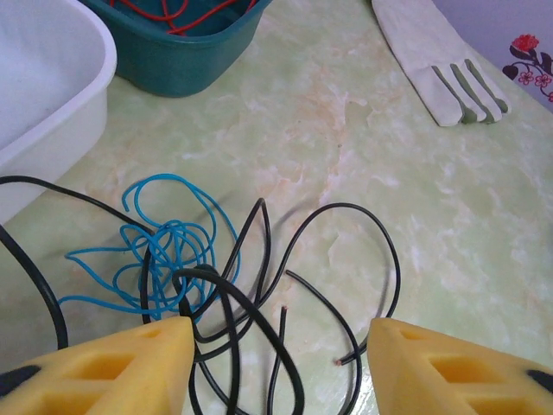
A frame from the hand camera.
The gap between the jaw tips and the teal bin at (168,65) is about 19.8 cm.
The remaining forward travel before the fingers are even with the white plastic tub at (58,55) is 17.6 cm.
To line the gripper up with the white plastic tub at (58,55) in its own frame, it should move 15.1 cm to the left and 5.1 cm up.
